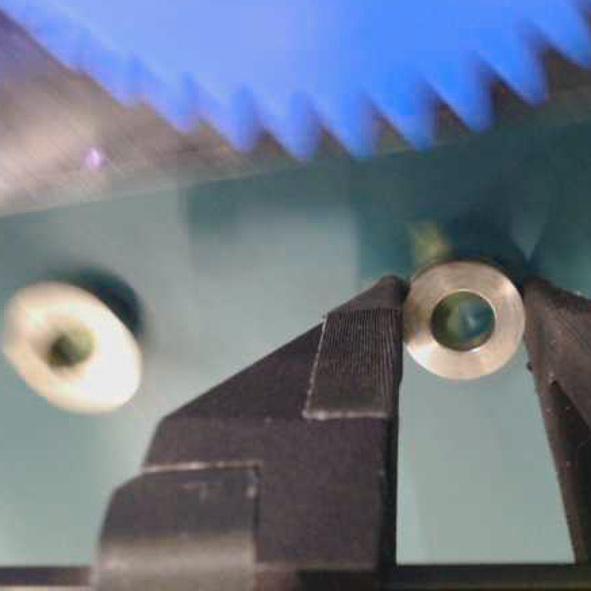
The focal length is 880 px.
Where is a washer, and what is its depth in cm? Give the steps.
Location: (464, 317)
Opposite edges: (464, 261), (464, 379)
Apparent size = 379 - 261 = 118 px
Real size ≈ 2.3 cm
Depth = focal length · real size / apparent size = 880 · 2.3 / 118 = 17.2 cm
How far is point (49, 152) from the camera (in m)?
0.144
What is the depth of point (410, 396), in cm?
18.7
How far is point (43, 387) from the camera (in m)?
0.181
